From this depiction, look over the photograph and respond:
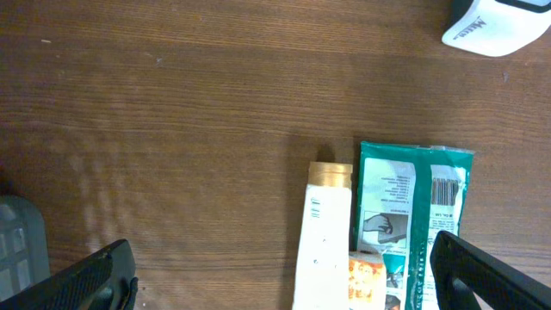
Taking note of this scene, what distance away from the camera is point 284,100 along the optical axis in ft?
1.106

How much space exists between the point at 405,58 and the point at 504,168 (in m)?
0.192

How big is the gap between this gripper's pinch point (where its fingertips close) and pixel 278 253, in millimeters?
256

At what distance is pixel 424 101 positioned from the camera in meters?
0.349

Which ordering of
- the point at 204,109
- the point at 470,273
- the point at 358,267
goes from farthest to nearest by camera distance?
the point at 204,109 → the point at 358,267 → the point at 470,273

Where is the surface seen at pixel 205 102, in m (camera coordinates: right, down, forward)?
(-0.084, -0.062, 0.331)

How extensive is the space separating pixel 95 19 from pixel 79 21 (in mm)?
18

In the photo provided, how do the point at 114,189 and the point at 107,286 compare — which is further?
the point at 114,189

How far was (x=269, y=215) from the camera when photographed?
336mm

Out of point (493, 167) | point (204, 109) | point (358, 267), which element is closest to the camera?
point (358, 267)

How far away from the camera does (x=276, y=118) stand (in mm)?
336

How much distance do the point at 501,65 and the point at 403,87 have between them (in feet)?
0.445

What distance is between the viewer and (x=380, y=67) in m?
0.345

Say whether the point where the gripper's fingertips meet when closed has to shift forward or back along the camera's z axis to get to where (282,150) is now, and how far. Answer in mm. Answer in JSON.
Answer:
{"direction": "forward", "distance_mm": 242}

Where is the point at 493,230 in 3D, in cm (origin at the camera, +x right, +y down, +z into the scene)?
(28.0, 9.6, 35.6)

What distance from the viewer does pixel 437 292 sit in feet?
0.285

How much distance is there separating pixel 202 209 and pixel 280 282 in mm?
129

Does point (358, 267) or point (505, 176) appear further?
point (505, 176)

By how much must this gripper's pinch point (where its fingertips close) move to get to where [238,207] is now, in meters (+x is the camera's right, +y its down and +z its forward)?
(-0.045, 0.028, 0.238)

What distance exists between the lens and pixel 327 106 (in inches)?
13.41

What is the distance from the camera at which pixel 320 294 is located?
1.000 feet

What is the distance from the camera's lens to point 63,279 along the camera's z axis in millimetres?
67

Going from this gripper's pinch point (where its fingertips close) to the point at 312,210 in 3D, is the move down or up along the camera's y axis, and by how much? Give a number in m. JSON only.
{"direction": "down", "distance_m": 0.025}

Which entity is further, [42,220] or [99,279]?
[42,220]

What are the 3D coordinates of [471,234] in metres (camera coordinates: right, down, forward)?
(0.249, 0.101, 0.354)

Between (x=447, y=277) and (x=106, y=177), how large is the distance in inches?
13.69

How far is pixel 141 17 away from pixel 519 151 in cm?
50.0
